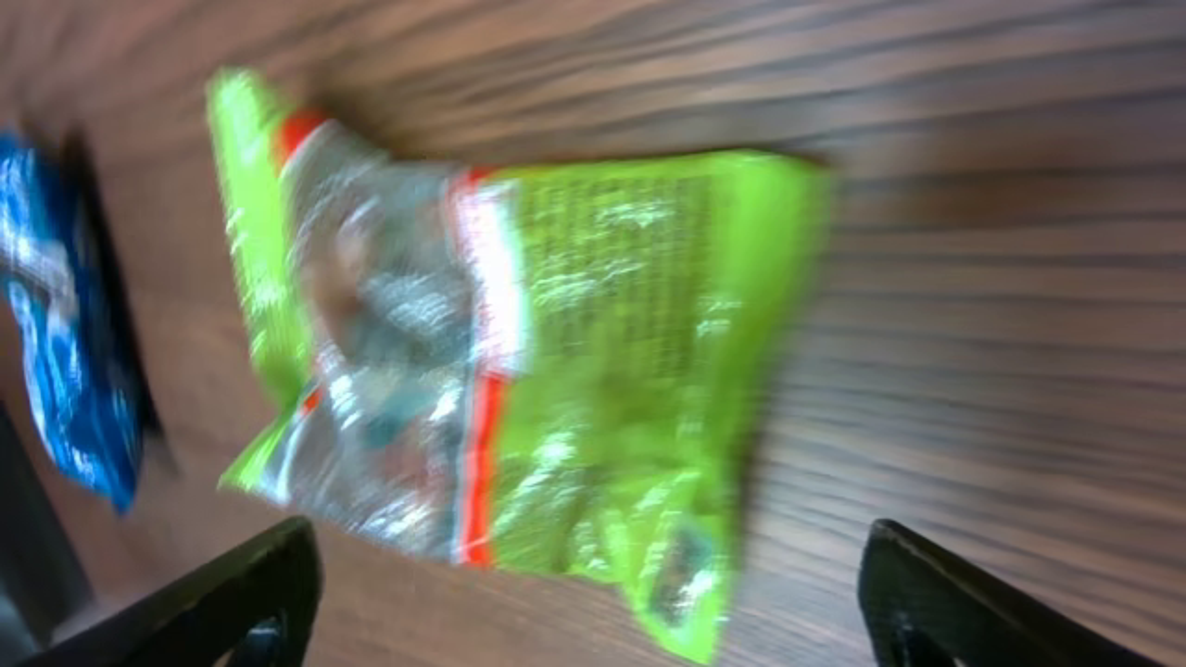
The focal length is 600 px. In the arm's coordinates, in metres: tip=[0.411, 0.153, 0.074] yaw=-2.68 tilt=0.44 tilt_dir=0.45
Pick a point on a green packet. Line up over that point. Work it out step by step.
Green packet: pixel (516, 321)
Going straight down, the gripper lands at: (699, 375)
Offset right in the picture ≈ -0.047 m
Offset up in the picture ≈ 0.010 m
Picture right, in the arm's axes = (cos(yaw), sin(yaw)) = (cos(-2.68), sin(-2.68)) = (-0.895, -0.445)
Picture up, in the arm's axes = (-sin(yaw), cos(yaw)) = (0.445, -0.895)
Move = offset right × picture right + offset up × picture up = -0.047 × (-0.895, -0.445) + 0.010 × (0.445, -0.895) = (0.047, 0.012) m
New position = tip + move = (0.411, 0.153) + (0.047, 0.012) = (0.458, 0.165) m
Distance to move = √(0.047² + 0.012²) = 0.049 m
Already lined up (within 0.02 m)? 0.049 ≥ 0.02, so no
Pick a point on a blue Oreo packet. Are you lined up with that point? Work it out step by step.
Blue Oreo packet: pixel (80, 371)
Going straight down, the gripper lands at: (699, 375)
Offset right in the picture ≈ -0.292 m
Offset up in the picture ≈ -0.064 m
Picture right, in the arm's axes = (cos(yaw), sin(yaw)) = (cos(-2.68), sin(-2.68)) = (-0.895, -0.445)
Picture up, in the arm's axes = (-sin(yaw), cos(yaw)) = (0.445, -0.895)
Move = offset right × picture right + offset up × picture up = -0.292 × (-0.895, -0.445) + (-0.064) × (0.445, -0.895) = (0.233, 0.187) m
New position = tip + move = (0.411, 0.153) + (0.233, 0.187) = (0.644, 0.340) m
Distance to move = √(0.233² + 0.187²) = 0.299 m
Lined up (within 0.02 m)? 0.299 ≥ 0.02, so no
